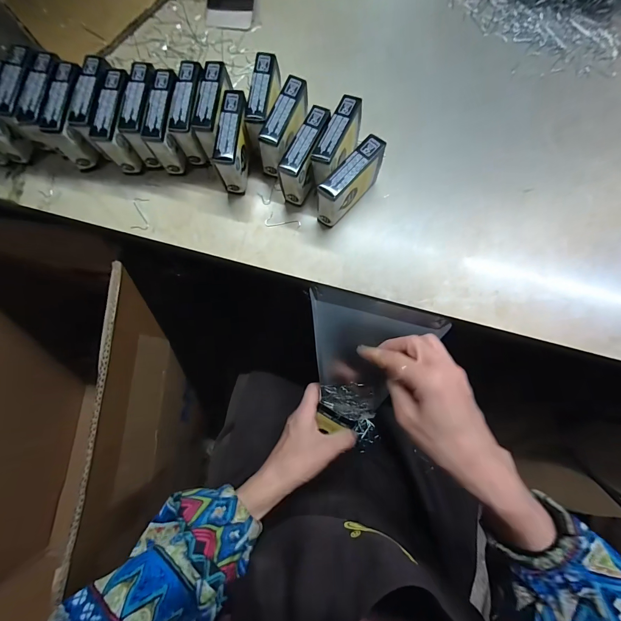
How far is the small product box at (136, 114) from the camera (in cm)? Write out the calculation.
Edges: (139, 62), (146, 167)
True size ≈ 10.5 cm
Size in the image = √((146 - 139)² + (167 - 62)²) = 105 px
Focal length ≈ 310 px
Depth = focal length · true size / size in the image = 310 · 10.5 / 105 = 31.0 cm
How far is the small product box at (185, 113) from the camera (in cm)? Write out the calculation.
Edges: (185, 60), (192, 165)
True size ≈ 10.5 cm
Size in the image = √((192 - 185)² + (165 - 60)²) = 105 px
Depth = focal length · true size / size in the image = 310 · 10.5 / 105 = 31.0 cm
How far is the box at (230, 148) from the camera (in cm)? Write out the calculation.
Edges: (230, 90), (230, 193)
True size ≈ 10.2 cm
Size in the image = 193 - 90 = 103 px
Depth = focal length · true size / size in the image = 310 · 10.2 / 103 = 30.7 cm
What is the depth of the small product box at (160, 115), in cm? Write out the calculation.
Edges: (157, 69), (170, 174)
True size ≈ 10.6 cm
Size in the image = √((170 - 157)² + (174 - 69)²) = 106 px
Depth = focal length · true size / size in the image = 310 · 10.6 / 106 = 31.0 cm
